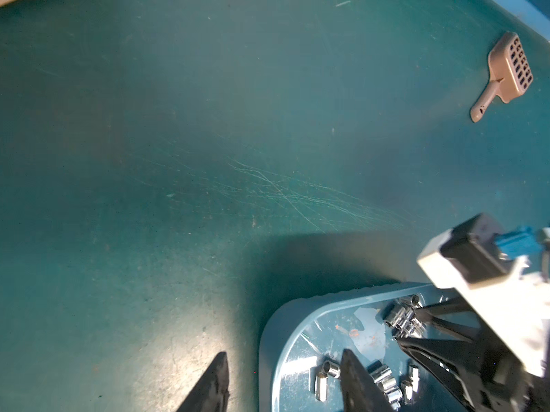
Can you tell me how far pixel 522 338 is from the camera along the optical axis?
0.449 feet

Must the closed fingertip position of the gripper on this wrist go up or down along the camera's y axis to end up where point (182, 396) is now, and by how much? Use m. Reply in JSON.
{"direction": "down", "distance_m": 0.083}

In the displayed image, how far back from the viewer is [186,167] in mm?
188

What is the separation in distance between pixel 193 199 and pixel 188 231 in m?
0.024

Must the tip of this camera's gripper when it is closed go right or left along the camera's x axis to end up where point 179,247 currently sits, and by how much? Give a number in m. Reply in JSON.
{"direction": "left", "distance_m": 0.078}

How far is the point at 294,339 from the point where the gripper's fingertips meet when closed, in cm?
5.4

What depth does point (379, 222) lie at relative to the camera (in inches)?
10.25

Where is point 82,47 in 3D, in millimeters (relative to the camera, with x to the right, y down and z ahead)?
(-131, -101, 168)

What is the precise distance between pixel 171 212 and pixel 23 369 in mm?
123

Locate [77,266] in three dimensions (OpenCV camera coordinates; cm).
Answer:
(-13.1, 3.8, 15.9)

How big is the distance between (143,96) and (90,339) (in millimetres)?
164

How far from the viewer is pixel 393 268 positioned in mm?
265

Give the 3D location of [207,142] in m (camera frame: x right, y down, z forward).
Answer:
(-0.055, -0.048, 0.195)

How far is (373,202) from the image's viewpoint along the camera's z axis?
0.258m

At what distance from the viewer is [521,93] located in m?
0.361

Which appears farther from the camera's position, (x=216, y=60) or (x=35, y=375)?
(x=216, y=60)

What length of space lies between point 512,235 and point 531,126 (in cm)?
46.8

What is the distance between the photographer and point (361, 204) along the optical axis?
25.2 centimetres

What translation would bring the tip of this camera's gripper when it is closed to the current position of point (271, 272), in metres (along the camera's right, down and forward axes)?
(-0.007, 0.003, 0.115)

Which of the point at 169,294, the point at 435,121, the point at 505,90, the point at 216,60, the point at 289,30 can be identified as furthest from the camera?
the point at 505,90

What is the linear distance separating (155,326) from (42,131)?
14.3cm

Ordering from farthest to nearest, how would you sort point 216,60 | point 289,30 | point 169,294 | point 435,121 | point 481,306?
1. point 435,121
2. point 289,30
3. point 216,60
4. point 169,294
5. point 481,306

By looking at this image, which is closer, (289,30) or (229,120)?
(229,120)

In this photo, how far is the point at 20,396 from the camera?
0.476 ft

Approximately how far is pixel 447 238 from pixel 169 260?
203 millimetres

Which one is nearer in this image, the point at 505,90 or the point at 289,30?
the point at 289,30

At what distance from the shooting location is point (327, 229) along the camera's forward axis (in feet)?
0.765
